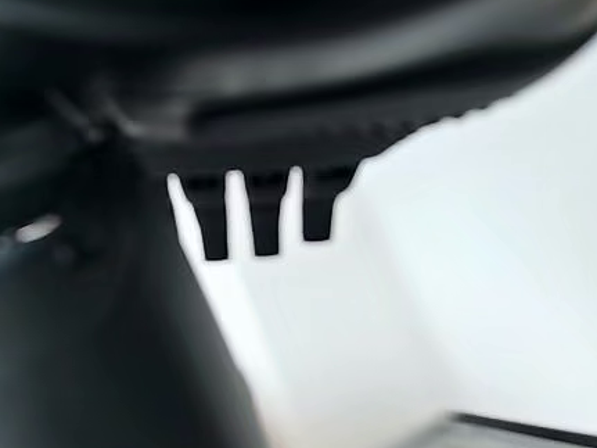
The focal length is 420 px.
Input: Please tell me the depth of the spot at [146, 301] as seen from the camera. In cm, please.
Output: 10.2 centimeters
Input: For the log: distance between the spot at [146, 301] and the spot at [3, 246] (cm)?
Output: 3.4 centimeters
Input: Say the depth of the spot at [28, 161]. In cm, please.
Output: 5.7 centimeters
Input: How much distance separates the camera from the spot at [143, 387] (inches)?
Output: 4.2 inches
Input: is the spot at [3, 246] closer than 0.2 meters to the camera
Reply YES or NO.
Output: YES
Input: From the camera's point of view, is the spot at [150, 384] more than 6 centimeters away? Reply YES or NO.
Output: YES
